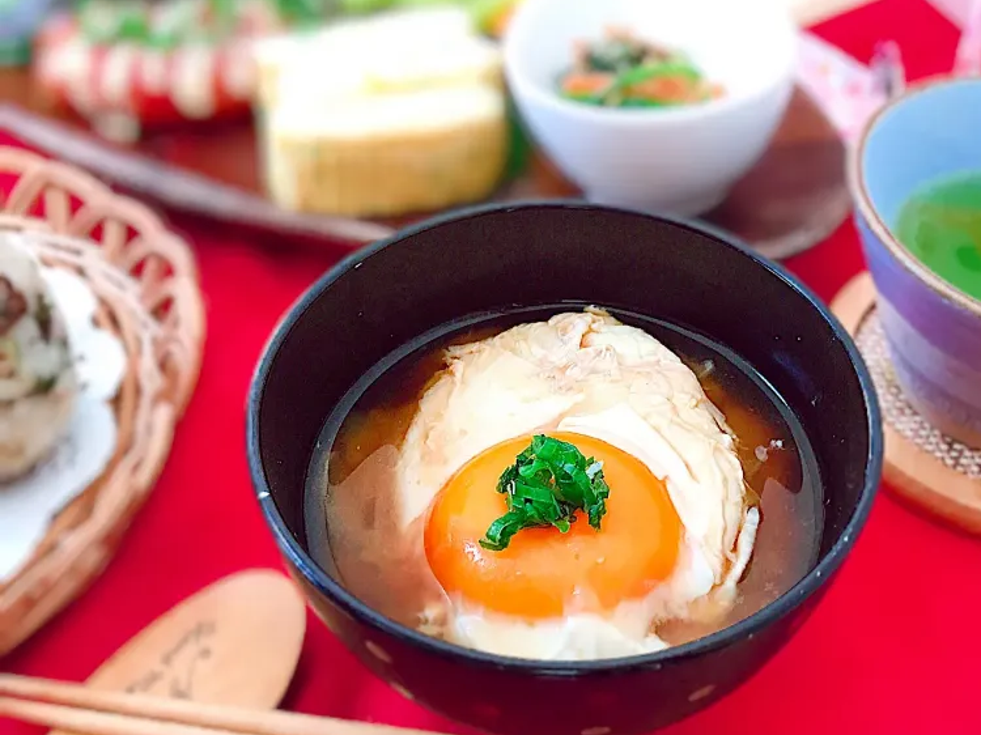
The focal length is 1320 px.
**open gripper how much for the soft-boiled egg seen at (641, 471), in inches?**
2.6 inches

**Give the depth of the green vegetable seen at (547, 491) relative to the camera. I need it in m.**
0.225 meters

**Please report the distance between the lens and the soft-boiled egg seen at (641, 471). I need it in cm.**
24.5 centimeters

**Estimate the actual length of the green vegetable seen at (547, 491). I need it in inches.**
0.9 inches

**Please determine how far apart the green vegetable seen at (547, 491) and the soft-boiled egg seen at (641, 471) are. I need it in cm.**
2.6 centimeters

